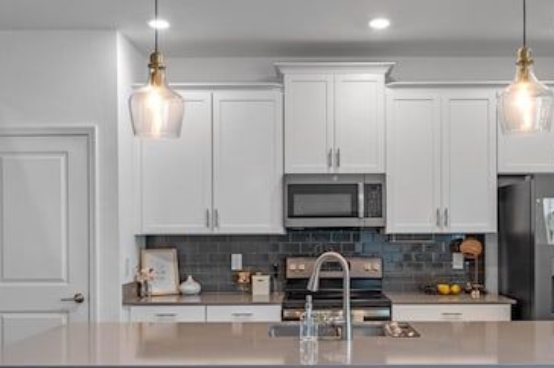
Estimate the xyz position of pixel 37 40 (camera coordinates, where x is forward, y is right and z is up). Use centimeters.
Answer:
(439, -158, 94)

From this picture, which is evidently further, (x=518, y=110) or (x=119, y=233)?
(x=119, y=233)

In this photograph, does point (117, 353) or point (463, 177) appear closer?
point (117, 353)

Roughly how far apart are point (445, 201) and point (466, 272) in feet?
2.20

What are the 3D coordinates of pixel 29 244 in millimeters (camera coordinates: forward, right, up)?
(4328, -1650, -409)

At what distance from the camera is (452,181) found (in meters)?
4.49

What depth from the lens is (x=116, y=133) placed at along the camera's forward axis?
4.30 m

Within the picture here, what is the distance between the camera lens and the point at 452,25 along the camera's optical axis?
419 centimetres

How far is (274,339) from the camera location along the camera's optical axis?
2.71m

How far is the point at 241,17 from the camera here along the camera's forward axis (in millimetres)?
4093

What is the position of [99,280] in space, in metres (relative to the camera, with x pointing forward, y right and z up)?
(4.24, -1.17, -0.65)

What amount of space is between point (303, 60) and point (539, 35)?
66.2 inches

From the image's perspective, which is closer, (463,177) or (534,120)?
(534,120)

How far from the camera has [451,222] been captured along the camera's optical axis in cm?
447

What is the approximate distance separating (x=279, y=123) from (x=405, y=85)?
940 millimetres

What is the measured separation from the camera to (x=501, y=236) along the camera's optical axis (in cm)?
451

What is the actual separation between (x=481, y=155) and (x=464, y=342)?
2.24 metres

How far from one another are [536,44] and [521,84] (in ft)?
7.70

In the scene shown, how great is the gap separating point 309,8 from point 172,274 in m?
2.18

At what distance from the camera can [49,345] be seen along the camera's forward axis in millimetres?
2624

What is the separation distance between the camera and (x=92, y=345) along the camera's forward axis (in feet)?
8.61
